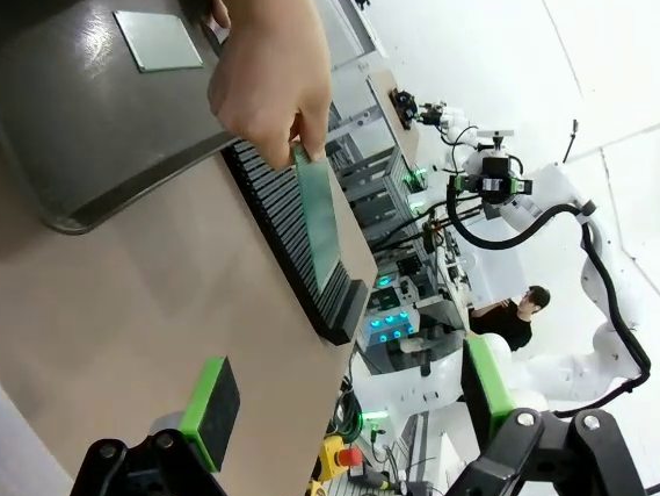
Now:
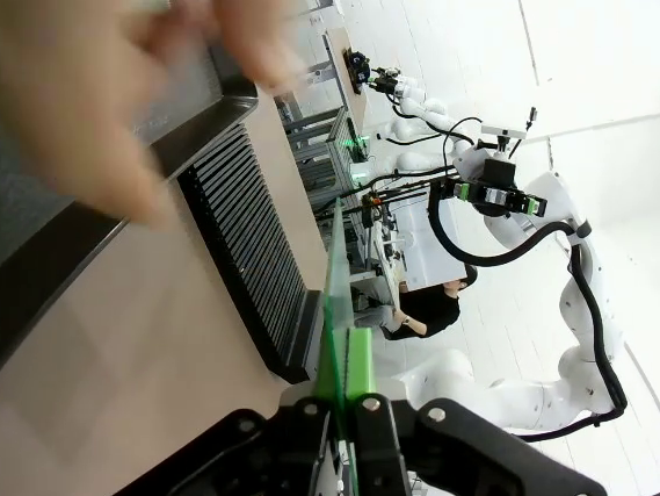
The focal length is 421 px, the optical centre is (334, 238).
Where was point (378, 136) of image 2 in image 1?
[435, 168]
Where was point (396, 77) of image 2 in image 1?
[440, 109]
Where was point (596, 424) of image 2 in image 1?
[629, 390]
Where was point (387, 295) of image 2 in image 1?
[458, 319]
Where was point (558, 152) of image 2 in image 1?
[612, 162]
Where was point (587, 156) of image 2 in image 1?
[641, 161]
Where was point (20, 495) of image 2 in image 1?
[129, 349]
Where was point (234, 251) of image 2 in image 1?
[284, 238]
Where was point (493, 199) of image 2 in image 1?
[489, 186]
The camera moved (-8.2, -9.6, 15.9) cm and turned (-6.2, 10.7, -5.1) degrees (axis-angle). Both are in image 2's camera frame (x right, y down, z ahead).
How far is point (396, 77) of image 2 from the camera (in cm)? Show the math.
Match in image 1: (440, 109)
Lens distortion: too large to triangulate
Depth ≈ 231.8 cm
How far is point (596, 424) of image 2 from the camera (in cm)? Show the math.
Match in image 1: (629, 390)
Lens distortion: too large to triangulate
Depth ≈ 70.5 cm
